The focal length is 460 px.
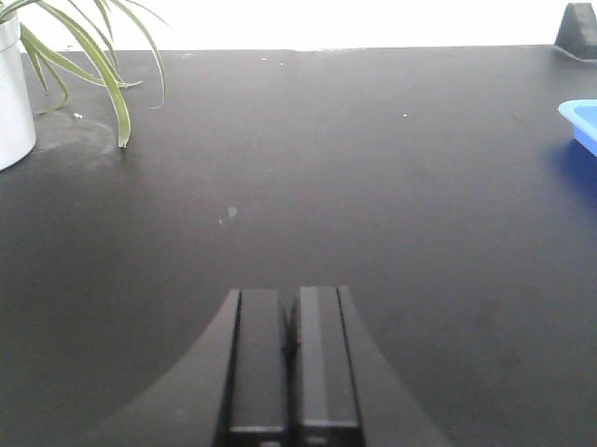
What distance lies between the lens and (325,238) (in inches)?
14.31

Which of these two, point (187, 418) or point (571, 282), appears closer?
point (187, 418)

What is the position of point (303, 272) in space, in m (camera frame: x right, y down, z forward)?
(0.011, 0.050, 0.332)

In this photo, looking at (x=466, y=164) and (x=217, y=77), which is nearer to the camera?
(x=466, y=164)

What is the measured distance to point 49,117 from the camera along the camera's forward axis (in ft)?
1.836

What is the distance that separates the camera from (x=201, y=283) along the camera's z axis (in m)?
0.324

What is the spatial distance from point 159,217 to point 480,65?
0.556m

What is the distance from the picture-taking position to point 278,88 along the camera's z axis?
63.7 cm

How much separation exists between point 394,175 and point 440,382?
224mm

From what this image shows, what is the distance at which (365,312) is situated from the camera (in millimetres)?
300

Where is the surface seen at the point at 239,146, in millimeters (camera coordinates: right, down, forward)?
(-53, -61, 496)

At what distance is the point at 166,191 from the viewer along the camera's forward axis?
42.4 cm

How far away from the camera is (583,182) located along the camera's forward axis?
42.6 cm

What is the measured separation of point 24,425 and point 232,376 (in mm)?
214

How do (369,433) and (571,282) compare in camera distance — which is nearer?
(369,433)

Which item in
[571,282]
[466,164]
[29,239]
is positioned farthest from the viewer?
[466,164]

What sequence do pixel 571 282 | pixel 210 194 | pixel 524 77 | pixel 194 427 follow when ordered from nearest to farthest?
pixel 194 427 → pixel 571 282 → pixel 210 194 → pixel 524 77

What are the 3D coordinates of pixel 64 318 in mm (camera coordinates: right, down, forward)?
(-143, 74, 299)

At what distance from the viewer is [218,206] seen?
1.321 feet

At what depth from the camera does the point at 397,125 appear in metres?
0.534

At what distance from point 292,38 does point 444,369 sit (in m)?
0.670

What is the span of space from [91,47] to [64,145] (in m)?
0.111

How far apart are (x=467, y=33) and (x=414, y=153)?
0.457m
